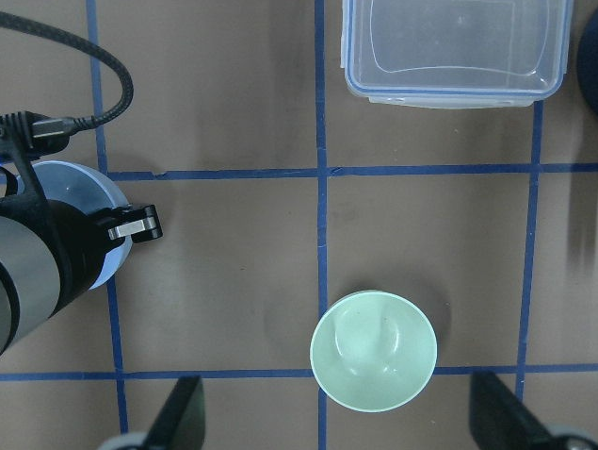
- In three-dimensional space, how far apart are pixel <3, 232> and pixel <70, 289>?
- 57 millimeters
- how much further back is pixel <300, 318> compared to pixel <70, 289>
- 237 millimeters
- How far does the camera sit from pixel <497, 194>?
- 491 millimeters
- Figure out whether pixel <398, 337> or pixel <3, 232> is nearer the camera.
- pixel <3, 232>
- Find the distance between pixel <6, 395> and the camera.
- 535 millimeters
